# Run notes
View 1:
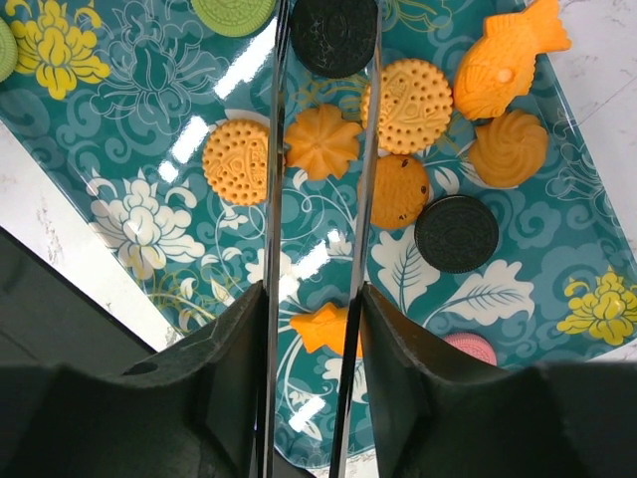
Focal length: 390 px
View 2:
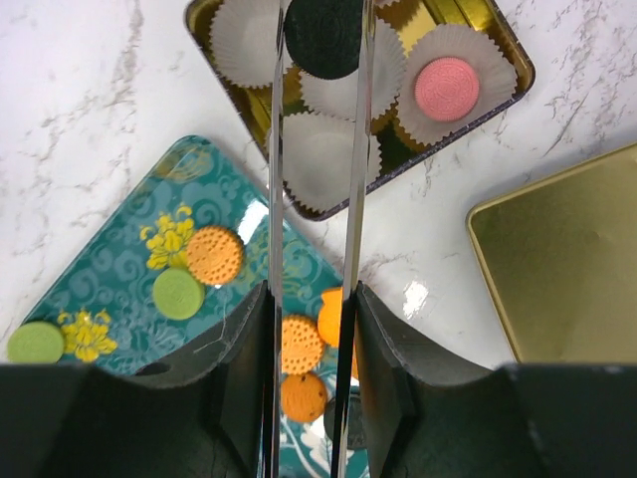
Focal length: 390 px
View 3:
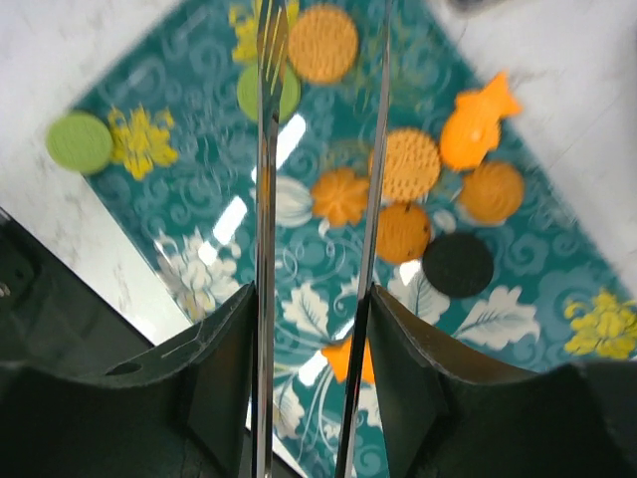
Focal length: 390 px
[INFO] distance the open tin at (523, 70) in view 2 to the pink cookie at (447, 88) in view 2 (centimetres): 5.0
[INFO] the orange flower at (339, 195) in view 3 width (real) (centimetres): 3.8
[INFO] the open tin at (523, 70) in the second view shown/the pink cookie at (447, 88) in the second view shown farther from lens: pink cookie
